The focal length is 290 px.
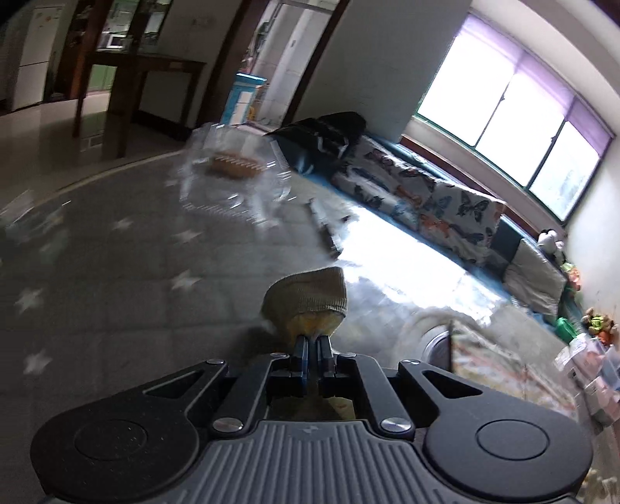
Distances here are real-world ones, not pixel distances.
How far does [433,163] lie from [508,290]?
114.5cm

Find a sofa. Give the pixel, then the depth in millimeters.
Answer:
[438, 202], 1703 millimeters

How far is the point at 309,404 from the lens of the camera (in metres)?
0.19

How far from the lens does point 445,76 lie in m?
2.00

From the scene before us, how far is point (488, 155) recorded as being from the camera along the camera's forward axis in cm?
222.6

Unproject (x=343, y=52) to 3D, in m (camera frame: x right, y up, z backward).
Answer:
(0.227, 1.547, -1.589)

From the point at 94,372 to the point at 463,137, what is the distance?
9.662 feet

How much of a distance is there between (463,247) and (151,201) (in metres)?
1.83

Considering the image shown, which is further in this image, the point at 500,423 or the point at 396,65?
the point at 396,65

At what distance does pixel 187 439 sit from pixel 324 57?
2.24 m

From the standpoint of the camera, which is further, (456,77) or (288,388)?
(456,77)

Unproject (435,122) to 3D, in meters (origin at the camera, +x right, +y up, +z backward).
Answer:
(1.157, 1.401, -2.255)

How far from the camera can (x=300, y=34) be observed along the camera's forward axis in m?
3.01

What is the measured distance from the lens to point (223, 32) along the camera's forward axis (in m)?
1.66

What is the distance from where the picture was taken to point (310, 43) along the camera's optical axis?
10.000 feet

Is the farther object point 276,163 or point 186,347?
point 276,163

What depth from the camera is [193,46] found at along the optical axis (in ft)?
5.71

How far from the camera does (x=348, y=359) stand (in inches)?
4.29
